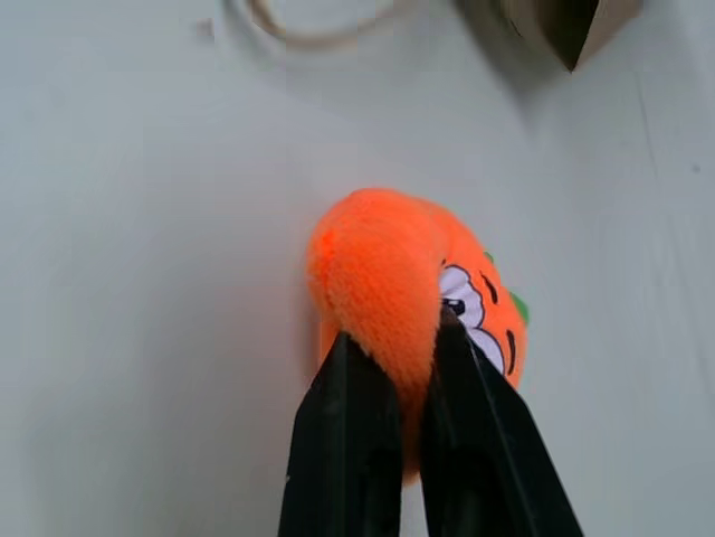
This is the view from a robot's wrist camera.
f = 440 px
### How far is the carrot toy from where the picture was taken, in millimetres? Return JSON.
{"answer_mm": 73}

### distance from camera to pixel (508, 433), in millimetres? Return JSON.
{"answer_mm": 62}

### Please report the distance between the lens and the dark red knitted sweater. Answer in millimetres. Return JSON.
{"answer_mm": null}

